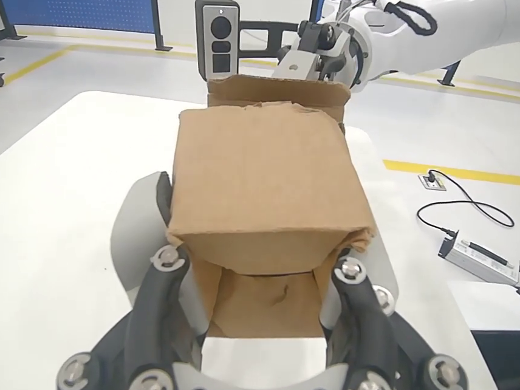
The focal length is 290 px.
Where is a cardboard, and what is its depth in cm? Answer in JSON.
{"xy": [268, 195], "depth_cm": 10.2}
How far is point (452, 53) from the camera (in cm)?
30.8
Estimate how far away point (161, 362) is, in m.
0.065
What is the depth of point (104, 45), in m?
2.774
